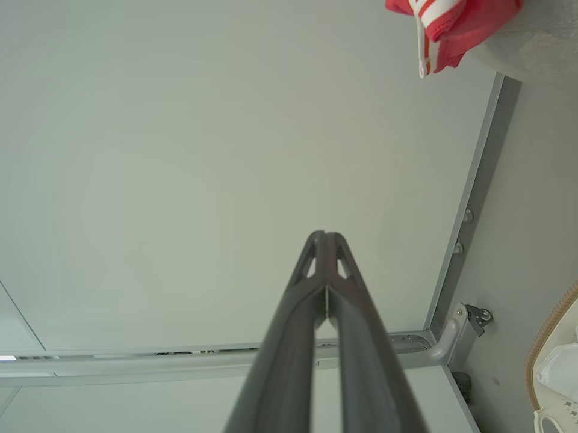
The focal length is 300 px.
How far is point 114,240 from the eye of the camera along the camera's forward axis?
29.41 inches

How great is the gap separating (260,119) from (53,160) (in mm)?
431

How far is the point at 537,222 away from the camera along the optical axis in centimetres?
57.9

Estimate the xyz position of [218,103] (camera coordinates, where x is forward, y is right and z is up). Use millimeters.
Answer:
(630, -140, 227)

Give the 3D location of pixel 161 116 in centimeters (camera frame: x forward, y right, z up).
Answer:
(63.1, -25.1, 19.8)

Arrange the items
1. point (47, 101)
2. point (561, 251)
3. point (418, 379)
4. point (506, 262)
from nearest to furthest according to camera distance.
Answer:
point (561, 251) → point (47, 101) → point (506, 262) → point (418, 379)

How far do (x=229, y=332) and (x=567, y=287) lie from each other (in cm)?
86.1

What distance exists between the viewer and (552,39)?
19.9 centimetres

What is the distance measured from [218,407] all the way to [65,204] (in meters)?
0.609

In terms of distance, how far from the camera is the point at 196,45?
0.582 meters

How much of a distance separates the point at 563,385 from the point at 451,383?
17.90 inches

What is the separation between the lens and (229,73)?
0.606m

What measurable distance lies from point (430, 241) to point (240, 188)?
0.521 meters

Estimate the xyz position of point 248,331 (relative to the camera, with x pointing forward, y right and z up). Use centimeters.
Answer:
(93.0, -12.7, -36.3)

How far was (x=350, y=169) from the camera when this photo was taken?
69.3 cm

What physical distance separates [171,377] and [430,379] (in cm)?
74.2

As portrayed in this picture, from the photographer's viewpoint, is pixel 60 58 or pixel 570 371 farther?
pixel 60 58

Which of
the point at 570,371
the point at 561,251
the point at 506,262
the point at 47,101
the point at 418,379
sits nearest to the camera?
the point at 570,371

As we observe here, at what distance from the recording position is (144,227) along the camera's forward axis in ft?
2.422

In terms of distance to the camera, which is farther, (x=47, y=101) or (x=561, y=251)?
(x=47, y=101)

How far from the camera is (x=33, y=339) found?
2.909 feet

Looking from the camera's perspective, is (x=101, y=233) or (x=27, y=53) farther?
(x=101, y=233)

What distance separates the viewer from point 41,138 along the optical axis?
62.7cm
